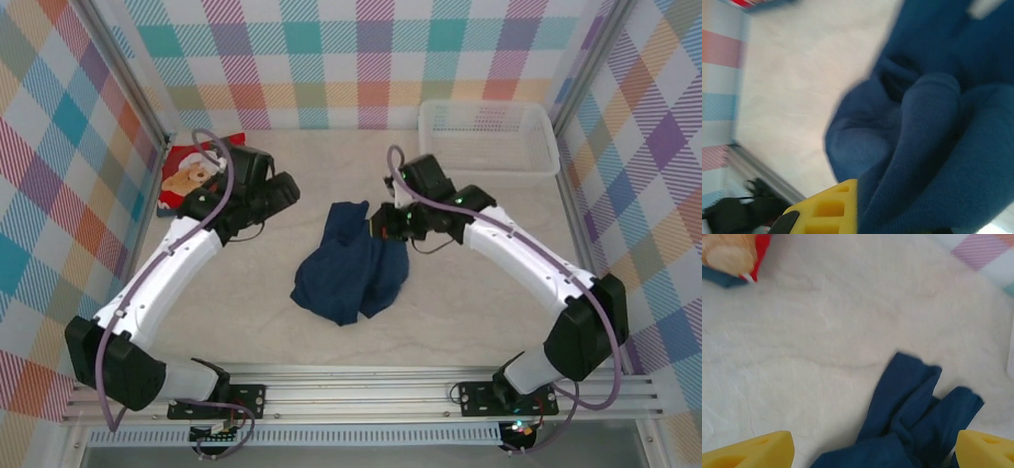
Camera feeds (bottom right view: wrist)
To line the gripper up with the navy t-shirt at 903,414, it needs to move 4.8cm to the right.
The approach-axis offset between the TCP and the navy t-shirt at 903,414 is 19.9cm.
